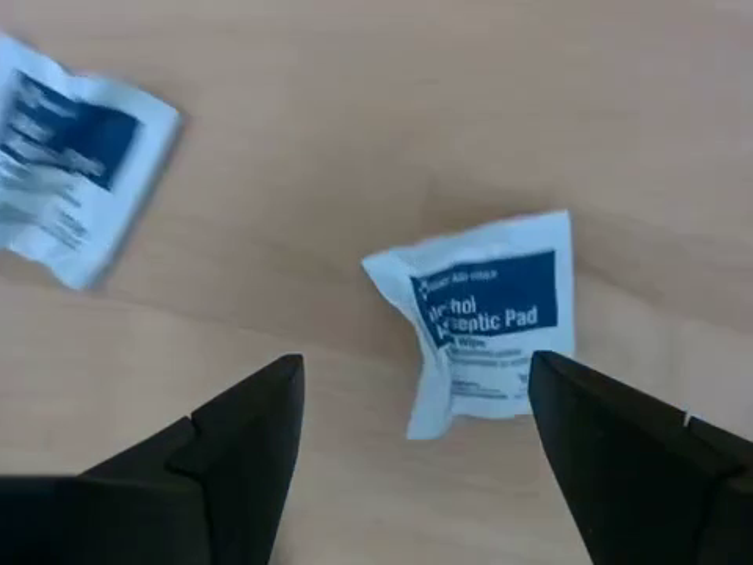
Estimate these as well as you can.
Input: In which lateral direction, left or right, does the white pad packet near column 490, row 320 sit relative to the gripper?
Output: Right, as far as I can tell.
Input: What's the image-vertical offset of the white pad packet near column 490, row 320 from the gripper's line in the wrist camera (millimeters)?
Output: 6mm up in the tool frame.
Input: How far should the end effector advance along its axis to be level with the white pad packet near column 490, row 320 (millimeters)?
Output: About 13mm.
